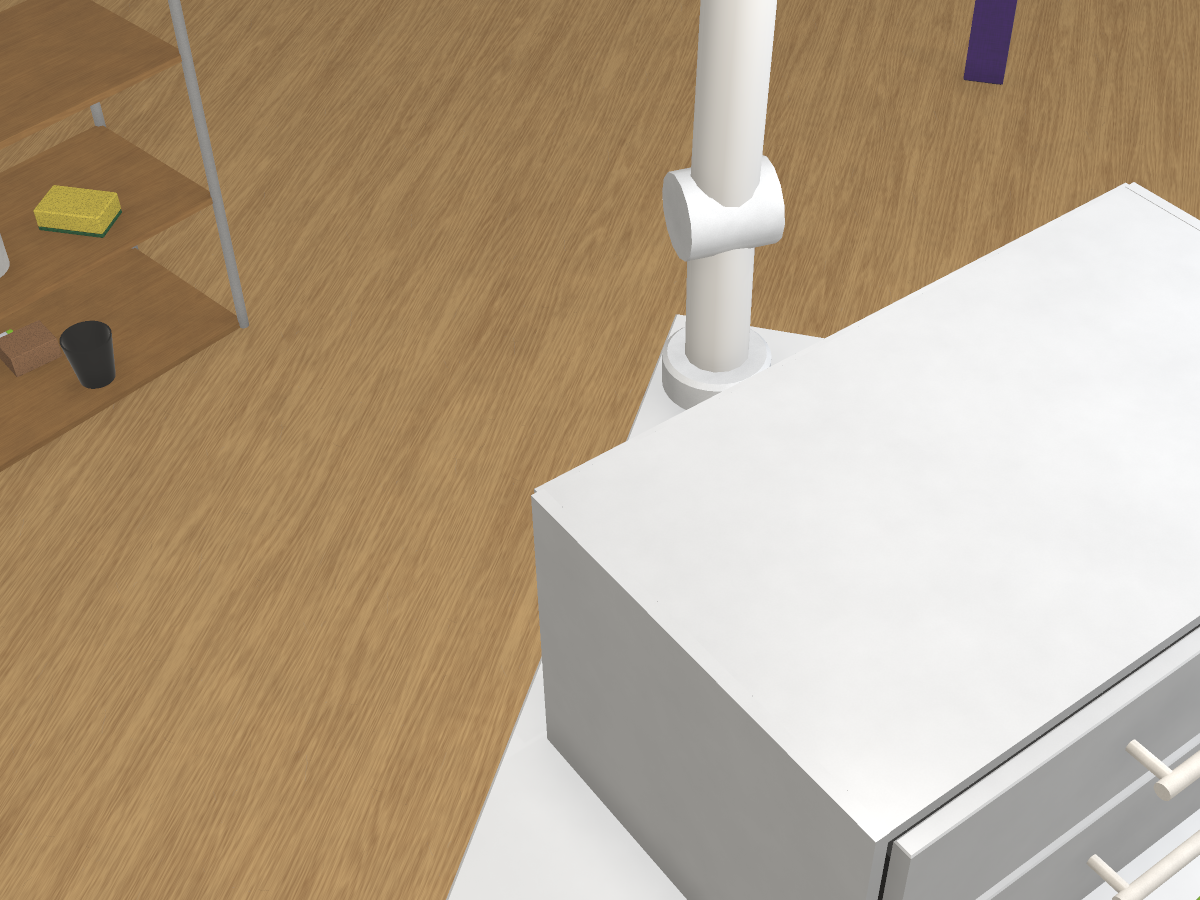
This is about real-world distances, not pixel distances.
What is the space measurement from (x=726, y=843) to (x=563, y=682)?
16.1 cm

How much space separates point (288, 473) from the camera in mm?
2392

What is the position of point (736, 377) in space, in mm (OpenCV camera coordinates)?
(109, -58, 1315)

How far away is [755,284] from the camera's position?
269.2 centimetres

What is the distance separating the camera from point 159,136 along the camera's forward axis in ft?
9.979

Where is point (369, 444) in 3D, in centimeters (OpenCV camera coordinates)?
(-34.0, -0.8, 243.4)

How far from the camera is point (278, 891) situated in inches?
74.63

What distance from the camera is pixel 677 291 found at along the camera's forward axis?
268.2 centimetres

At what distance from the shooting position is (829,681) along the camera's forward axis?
845mm

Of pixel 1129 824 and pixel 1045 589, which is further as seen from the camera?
pixel 1129 824

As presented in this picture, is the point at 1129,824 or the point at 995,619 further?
the point at 1129,824

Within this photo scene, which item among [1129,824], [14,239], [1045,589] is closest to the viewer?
[1045,589]

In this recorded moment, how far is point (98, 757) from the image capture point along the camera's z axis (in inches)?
80.15

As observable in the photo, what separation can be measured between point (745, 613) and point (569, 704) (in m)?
0.203

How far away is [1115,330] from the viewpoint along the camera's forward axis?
104.3 centimetres

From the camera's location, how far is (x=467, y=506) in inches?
92.03

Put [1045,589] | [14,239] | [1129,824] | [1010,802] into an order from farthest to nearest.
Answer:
[14,239]
[1129,824]
[1045,589]
[1010,802]

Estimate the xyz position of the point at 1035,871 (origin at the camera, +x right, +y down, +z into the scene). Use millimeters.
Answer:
(241, 233, 912)

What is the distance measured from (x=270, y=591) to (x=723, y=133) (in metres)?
1.264

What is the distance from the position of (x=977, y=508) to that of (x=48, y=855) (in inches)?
54.90

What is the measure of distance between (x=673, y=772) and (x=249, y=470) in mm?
1561

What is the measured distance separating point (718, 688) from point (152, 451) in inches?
68.67
